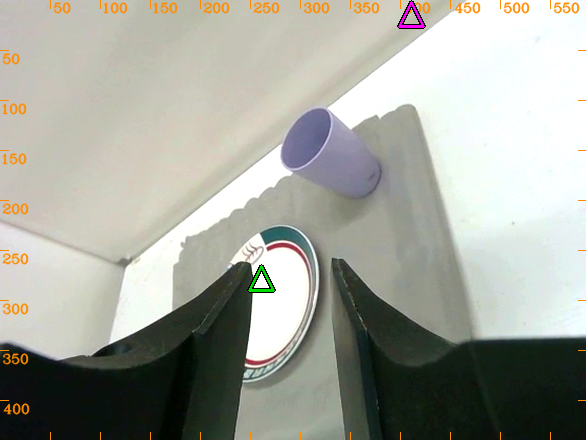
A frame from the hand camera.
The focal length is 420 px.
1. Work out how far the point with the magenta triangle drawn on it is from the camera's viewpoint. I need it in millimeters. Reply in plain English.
Seen from the camera, the point with the magenta triangle drawn on it lies at a depth of 550 millimeters.
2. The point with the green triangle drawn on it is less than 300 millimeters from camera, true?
No
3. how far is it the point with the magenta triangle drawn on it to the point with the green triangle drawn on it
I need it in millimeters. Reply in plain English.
The estimated distance from the point with the green triangle drawn on it to the point with the magenta triangle drawn on it is 413 millimeters.
